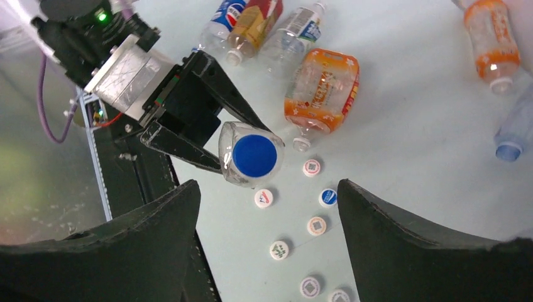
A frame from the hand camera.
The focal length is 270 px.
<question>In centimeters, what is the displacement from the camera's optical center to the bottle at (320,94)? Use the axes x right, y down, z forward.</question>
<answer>(9.4, -10.2, 48.8)</answer>
